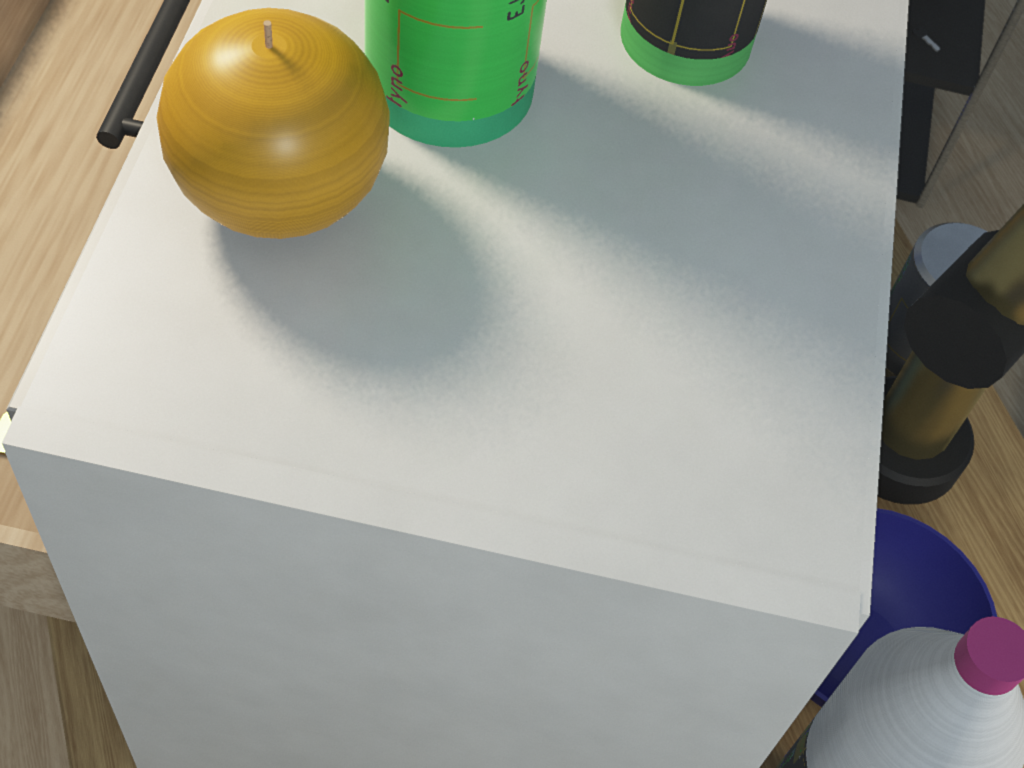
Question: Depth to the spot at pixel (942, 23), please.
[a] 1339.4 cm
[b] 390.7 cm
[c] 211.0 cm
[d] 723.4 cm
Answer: c

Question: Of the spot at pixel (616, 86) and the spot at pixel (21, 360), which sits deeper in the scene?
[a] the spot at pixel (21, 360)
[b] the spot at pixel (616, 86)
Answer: a

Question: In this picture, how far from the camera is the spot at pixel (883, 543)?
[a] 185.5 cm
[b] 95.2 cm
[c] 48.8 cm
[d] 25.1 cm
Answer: b

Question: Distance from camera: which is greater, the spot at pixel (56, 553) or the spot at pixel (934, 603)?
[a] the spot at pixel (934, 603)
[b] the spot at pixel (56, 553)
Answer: a

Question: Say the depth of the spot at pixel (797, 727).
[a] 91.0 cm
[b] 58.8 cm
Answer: a

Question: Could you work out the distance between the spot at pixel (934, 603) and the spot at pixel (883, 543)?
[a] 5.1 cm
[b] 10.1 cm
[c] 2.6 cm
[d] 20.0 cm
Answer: a

